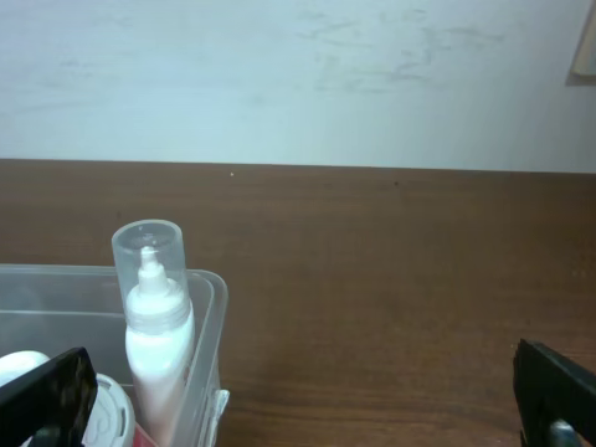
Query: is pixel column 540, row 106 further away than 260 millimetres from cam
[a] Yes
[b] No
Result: [a]
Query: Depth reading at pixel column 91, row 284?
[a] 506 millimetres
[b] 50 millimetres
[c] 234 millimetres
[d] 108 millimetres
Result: [c]
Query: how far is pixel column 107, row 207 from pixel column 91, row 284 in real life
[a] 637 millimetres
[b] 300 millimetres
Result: [b]
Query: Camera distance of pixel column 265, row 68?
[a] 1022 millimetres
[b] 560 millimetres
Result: [b]
